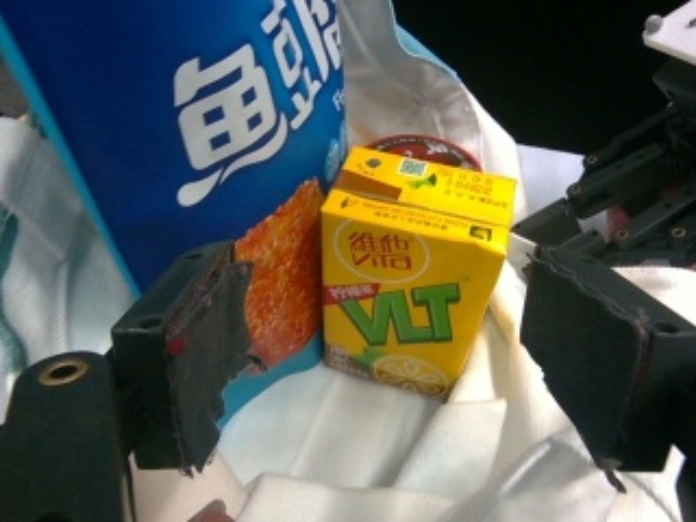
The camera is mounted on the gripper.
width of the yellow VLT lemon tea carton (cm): 6
